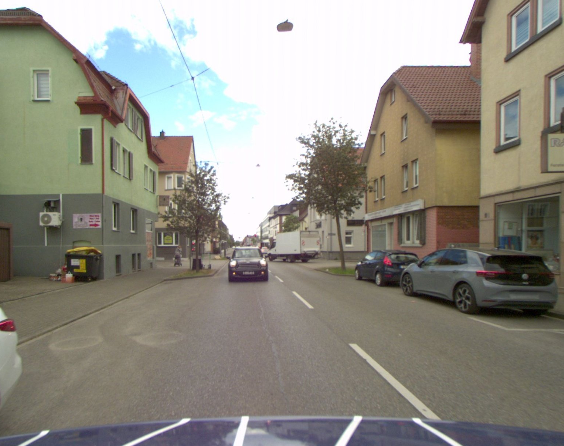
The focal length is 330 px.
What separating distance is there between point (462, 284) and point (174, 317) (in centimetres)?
687

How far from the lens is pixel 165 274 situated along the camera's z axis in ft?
61.3

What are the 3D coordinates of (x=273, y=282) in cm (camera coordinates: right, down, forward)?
(-44, 263, 1449)

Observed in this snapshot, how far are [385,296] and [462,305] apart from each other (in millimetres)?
3192

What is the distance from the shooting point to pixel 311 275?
18.1 meters

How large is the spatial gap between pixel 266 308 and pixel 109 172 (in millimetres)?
11365

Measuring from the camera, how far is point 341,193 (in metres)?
20.9

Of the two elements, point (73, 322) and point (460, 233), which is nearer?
point (73, 322)

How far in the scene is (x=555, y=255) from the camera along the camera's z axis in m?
12.8

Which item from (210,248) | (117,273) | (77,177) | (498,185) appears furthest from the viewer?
(210,248)

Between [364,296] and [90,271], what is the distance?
10936 millimetres

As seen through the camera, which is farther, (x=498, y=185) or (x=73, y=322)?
(x=498, y=185)

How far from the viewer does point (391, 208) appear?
21759 millimetres

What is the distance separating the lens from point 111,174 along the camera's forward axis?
1570cm

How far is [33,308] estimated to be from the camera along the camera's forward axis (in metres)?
8.19

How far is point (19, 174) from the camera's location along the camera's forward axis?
1405 cm

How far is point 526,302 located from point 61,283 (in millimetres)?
15602

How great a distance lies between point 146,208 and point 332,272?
41.2ft

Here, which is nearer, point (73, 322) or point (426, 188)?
point (73, 322)

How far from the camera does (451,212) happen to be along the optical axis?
17338mm

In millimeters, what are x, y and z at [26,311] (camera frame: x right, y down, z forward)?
(-6635, 2280, 7781)

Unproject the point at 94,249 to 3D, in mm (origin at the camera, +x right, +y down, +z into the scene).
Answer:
(-8542, 1218, 14171)

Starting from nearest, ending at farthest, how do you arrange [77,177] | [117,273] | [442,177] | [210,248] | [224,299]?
[224,299], [77,177], [117,273], [442,177], [210,248]
